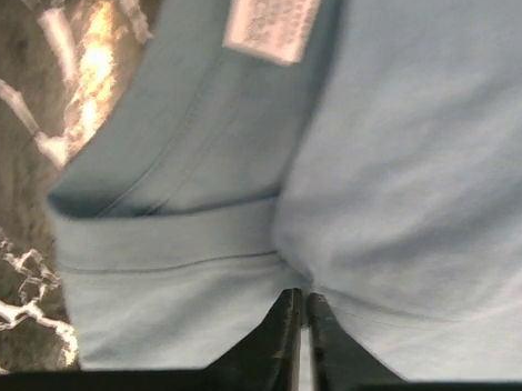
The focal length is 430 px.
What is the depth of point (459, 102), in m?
0.143
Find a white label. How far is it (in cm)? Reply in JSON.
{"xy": [273, 9], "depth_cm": 11.5}
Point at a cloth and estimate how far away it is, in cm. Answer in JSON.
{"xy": [451, 171], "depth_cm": 15.5}
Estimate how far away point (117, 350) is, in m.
0.163
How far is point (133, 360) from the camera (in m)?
0.167
